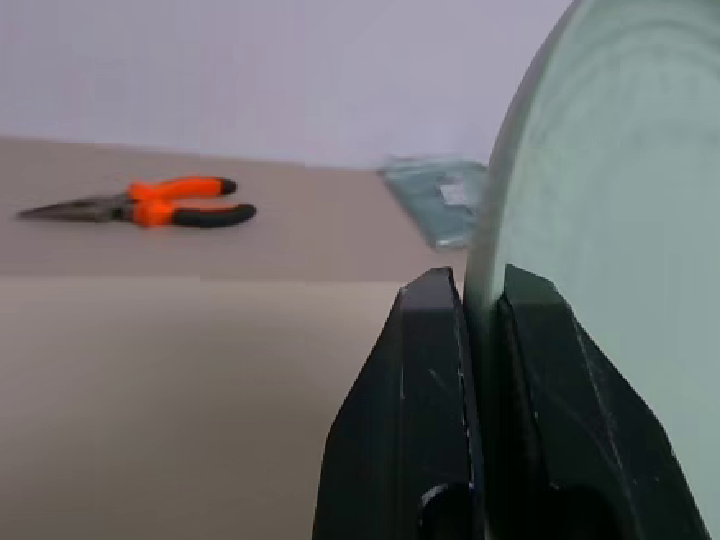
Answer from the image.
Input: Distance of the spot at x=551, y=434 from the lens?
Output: 6.4 cm
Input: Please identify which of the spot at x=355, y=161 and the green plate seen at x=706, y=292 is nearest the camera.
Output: the green plate seen at x=706, y=292
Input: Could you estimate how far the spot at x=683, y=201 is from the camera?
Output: 14.5 cm
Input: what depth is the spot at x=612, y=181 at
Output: 13.0 cm
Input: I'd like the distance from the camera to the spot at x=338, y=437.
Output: 6.6 cm
